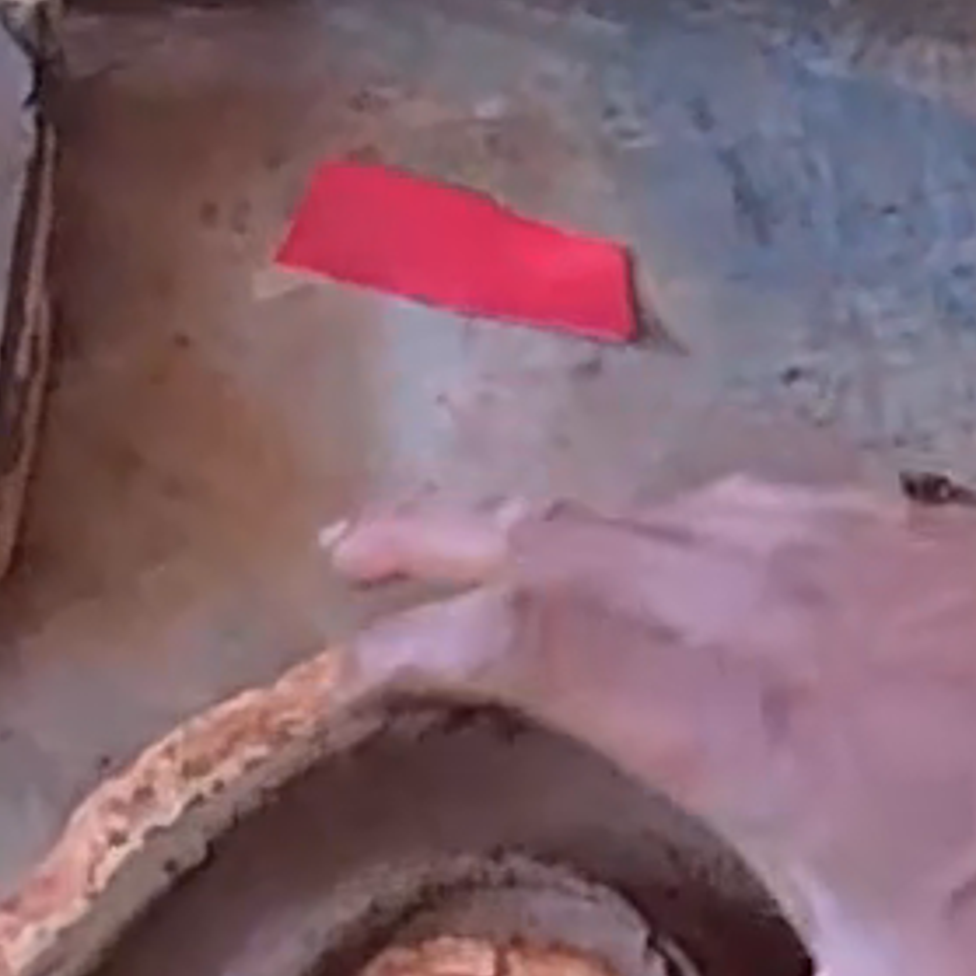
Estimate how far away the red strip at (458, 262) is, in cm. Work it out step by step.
Endpoints: (290, 218), (640, 304)
Physical size ≈ 11.1 cm
Size in pixels = √((640 − 290)² + (304 − 218)²) = 360 px
Focal length ≈ 1990 px
Depth = focal length × physical size ÷ size in pixels = 1990 × 11.1 ÷ 360 = 61.4 cm
